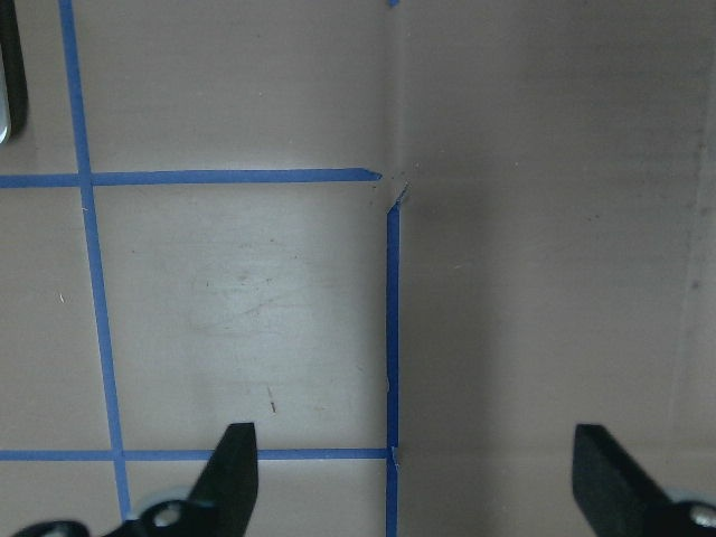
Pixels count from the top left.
Input: Depth reading at point (162, 171)?
(1) 56.1 cm
(2) 39.7 cm
Output: 2
Input: Depth reading at point (359, 474)?
(1) 223.9 cm
(2) 131.0 cm
(3) 44.8 cm
(4) 76.6 cm
Output: 3
Input: Depth reading at point (684, 109)?
(1) 23.4 cm
(2) 38.9 cm
Output: 2
Input: Depth reading at point (303, 445)?
(1) 69.9 cm
(2) 44.3 cm
(3) 110.3 cm
(4) 174.0 cm
Output: 2
Input: Depth reading at point (209, 67)?
(1) 11.7 cm
(2) 38.3 cm
(3) 21.1 cm
Output: 2
Input: Depth reading at point (44, 363)?
(1) 188.2 cm
(2) 89.7 cm
(3) 42.7 cm
(4) 20.4 cm
Output: 3
